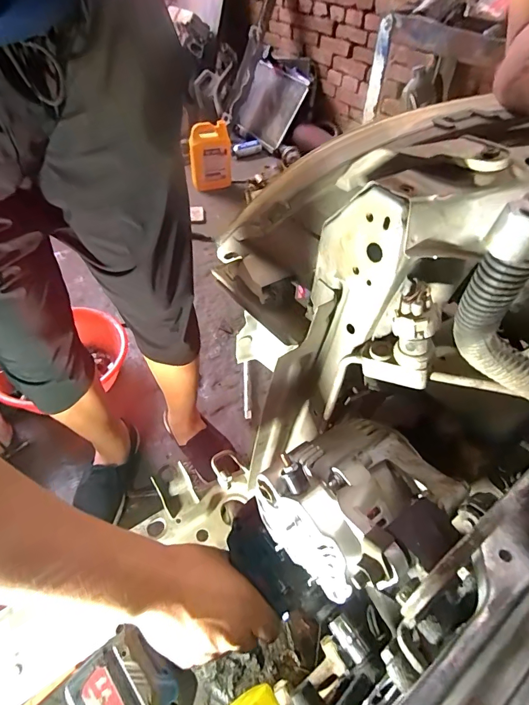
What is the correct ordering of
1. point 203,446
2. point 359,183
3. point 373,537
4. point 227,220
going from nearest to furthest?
1. point 373,537
2. point 359,183
3. point 203,446
4. point 227,220

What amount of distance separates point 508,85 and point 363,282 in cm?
16.4

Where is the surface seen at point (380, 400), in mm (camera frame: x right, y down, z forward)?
(128, 53, 443)

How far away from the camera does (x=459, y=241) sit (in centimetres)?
26.6

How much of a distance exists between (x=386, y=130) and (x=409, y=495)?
11.76 inches

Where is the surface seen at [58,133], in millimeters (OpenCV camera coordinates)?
(-246, -262, 480)

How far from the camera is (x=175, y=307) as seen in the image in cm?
67.5

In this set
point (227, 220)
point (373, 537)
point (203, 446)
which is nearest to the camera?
point (373, 537)

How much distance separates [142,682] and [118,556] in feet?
0.406

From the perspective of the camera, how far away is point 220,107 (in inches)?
98.66

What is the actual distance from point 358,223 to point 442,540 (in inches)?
8.60

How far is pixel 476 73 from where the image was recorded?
4.869 ft

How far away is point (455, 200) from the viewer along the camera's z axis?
250 millimetres

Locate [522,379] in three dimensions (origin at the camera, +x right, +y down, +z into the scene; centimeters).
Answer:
(14.7, 1.5, 22.9)

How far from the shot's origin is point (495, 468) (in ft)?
1.205

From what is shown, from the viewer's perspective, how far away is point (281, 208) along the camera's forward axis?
0.386 meters

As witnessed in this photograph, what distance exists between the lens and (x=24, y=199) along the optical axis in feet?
1.658

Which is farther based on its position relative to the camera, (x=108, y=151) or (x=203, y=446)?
(x=203, y=446)

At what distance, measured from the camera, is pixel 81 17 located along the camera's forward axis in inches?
16.18

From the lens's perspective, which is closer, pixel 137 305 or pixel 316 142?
pixel 137 305

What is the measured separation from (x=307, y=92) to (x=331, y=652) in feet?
8.198

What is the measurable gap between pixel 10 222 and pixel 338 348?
0.422 metres
